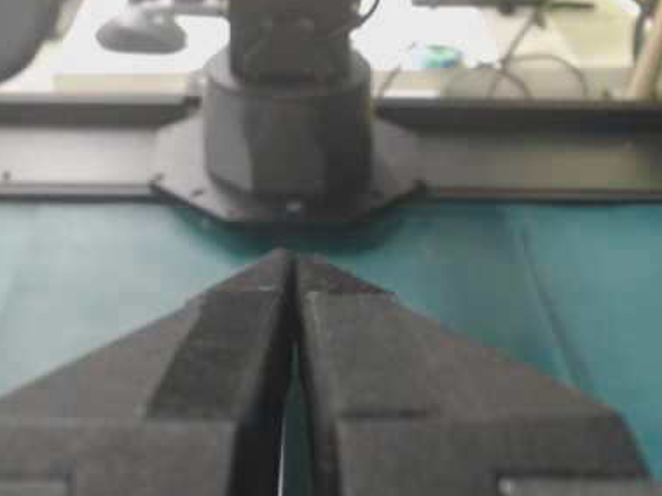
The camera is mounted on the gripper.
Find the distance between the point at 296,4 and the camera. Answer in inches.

27 in

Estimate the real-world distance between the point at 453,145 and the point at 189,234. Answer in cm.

23 cm

